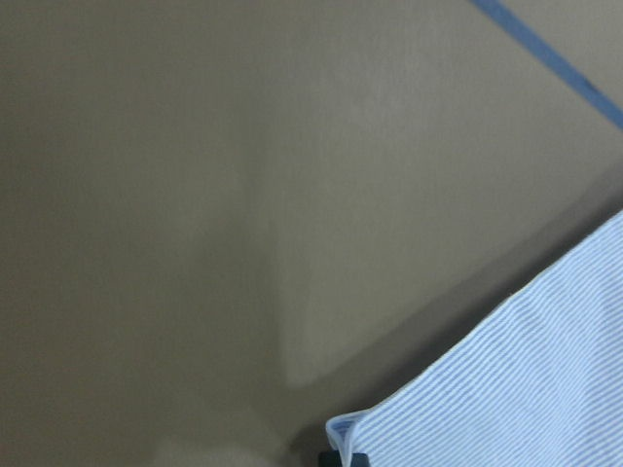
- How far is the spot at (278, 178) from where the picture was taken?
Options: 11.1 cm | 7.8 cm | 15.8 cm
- 15.8 cm
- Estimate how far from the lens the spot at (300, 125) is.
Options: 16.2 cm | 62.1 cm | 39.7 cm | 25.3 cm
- 16.2 cm
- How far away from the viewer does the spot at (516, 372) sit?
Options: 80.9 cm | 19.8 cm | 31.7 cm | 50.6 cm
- 19.8 cm
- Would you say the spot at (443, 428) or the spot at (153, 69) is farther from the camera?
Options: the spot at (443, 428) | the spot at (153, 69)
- the spot at (443, 428)
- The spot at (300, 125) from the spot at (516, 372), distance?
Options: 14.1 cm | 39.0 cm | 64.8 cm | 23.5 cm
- 14.1 cm
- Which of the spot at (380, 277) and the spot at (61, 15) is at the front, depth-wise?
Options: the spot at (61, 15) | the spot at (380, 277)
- the spot at (61, 15)
